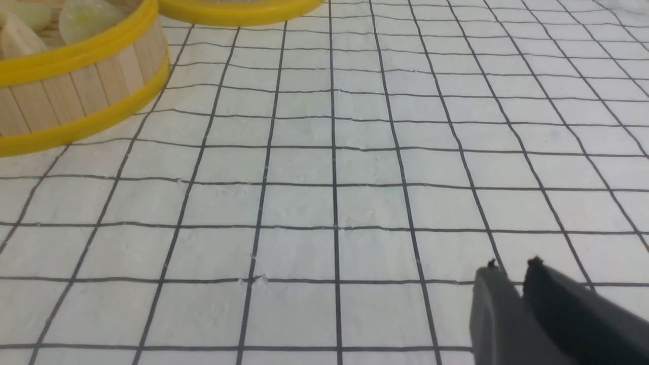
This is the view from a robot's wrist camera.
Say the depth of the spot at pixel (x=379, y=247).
10.9 in

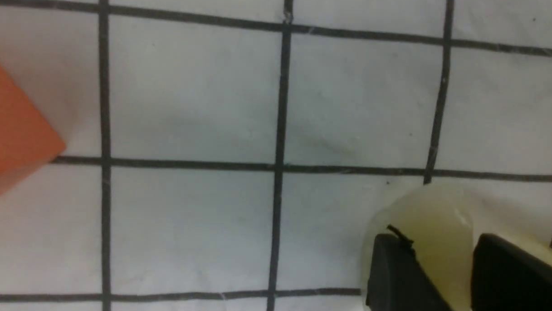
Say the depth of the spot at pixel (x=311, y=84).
4.6 in

